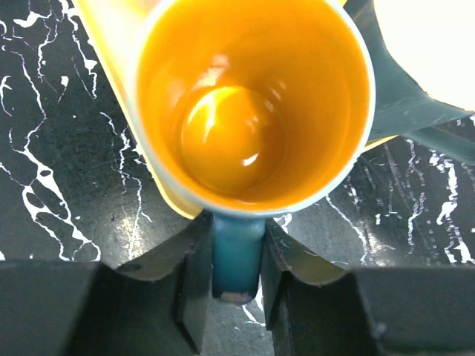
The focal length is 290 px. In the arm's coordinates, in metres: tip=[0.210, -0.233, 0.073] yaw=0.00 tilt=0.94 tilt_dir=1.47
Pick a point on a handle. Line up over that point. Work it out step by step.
Handle: pixel (459, 148)
Where the gripper would land: (234, 218)
Gap right in the picture ~ 0.129 m
Gap up in the picture ~ 0.040 m
Picture right, in the arm's axes = (cos(yaw), sin(yaw)) = (cos(0.00), sin(0.00)) = (1.000, 0.000)
Picture up, in the arm's axes = (-sin(yaw), cos(yaw)) = (0.000, 1.000)
Move = gap right * picture right + gap up * picture up = 0.129 * (1.000, 0.000) + 0.040 * (0.000, 1.000) = (0.129, 0.040) m
Goal = tip + move = (0.210, -0.233) + (0.129, 0.040) = (0.339, -0.193) m
Distance to move = sqrt(0.129**2 + 0.040**2) = 0.135 m
Already lined up (within 0.02 m)? 0.135 >= 0.02, so no
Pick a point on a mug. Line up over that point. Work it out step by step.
Mug: pixel (249, 94)
Where the gripper would land: (234, 218)
Gap right in the picture ~ 0.006 m
Gap up in the picture ~ 0.063 m
Picture right, in the arm's axes = (cos(yaw), sin(yaw)) = (cos(0.00), sin(0.00)) = (1.000, 0.000)
Picture up, in the arm's axes = (-sin(yaw), cos(yaw)) = (0.000, 1.000)
Move = gap right * picture right + gap up * picture up = 0.006 * (1.000, 0.000) + 0.063 * (0.000, 1.000) = (0.006, 0.063) m
Goal = tip + move = (0.210, -0.233) + (0.006, 0.063) = (0.216, -0.170) m
Distance to move = sqrt(0.006**2 + 0.063**2) = 0.063 m
Already lined up (within 0.02 m)? 0.063 >= 0.02, so no
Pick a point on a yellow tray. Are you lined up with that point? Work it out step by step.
Yellow tray: pixel (111, 21)
Where the gripper would land: (234, 218)
Gap right in the picture ~ -0.082 m
Gap up in the picture ~ 0.133 m
Picture right, in the arm's axes = (cos(yaw), sin(yaw)) = (cos(0.00), sin(0.00)) = (1.000, 0.000)
Picture up, in the arm's axes = (-sin(yaw), cos(yaw)) = (0.000, 1.000)
Move = gap right * picture right + gap up * picture up = -0.082 * (1.000, 0.000) + 0.133 * (0.000, 1.000) = (-0.082, 0.133) m
Goal = tip + move = (0.210, -0.233) + (-0.082, 0.133) = (0.128, -0.100) m
Distance to move = sqrt((-0.082)**2 + 0.133**2) = 0.156 m
Lined up (within 0.02 m)? 0.156 >= 0.02, so no
